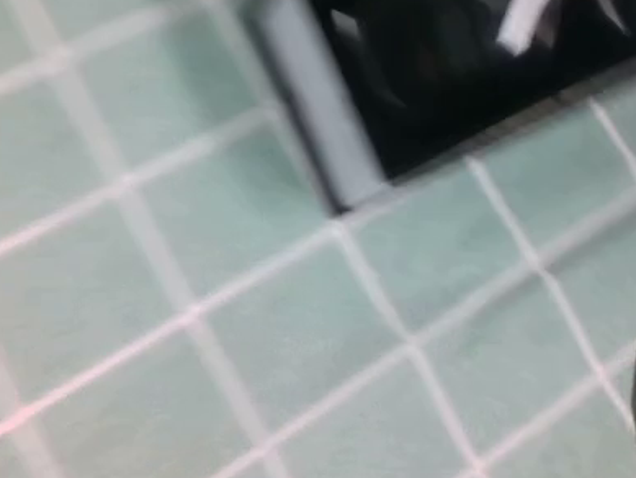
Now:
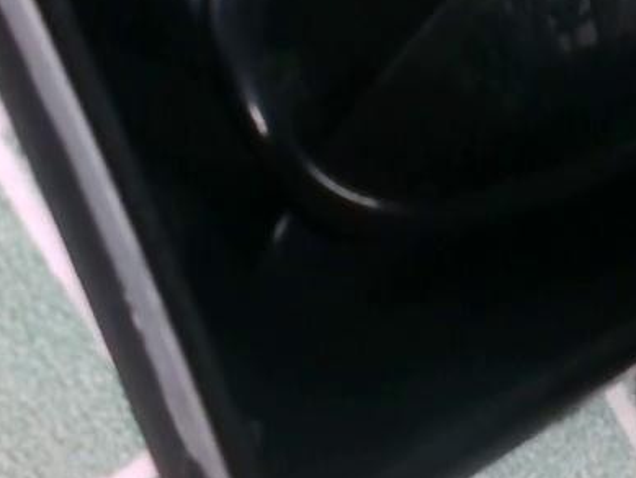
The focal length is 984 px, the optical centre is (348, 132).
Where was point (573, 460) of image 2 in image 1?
[520, 212]
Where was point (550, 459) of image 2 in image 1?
[510, 210]
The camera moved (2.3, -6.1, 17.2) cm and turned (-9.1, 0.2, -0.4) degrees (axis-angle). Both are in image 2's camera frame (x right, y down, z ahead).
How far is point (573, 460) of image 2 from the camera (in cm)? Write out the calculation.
Match in image 1: (520, 212)
Lens distortion: small
Corrected for the turn = (520, 212) rotated by (9.1, -0.2, 0.4) degrees = (516, 57)
Shift in y = 57 - 460 = -403 px
Pixels from centre = 57 - 132 = -75 px
Depth = (focal length * move down - pixels from centre * move ahead) / shift = (984 * (-6.1) - (-75) * 17.2) / (-403) = (-6002.4 - (-1290)) / (-403) = -4712.4 / (-403) = 11.7 cm
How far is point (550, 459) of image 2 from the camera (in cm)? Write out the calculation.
Match in image 1: (510, 210)
Lens distortion: small
Corrected for the turn = (510, 210) rotated by (9.1, -0.2, 0.4) degrees = (506, 55)
Shift in y = 55 - 459 = -404 px
Pixels from centre = 55 - 132 = -77 px
Depth = (focal length * move down - pixels from centre * move ahead) / shift = (984 * (-6.1) - (-77) * 17.2) / (-404) = (-6002.4 - (-1324.4)) / (-404) = -4678 / (-404) = 11.6 cm
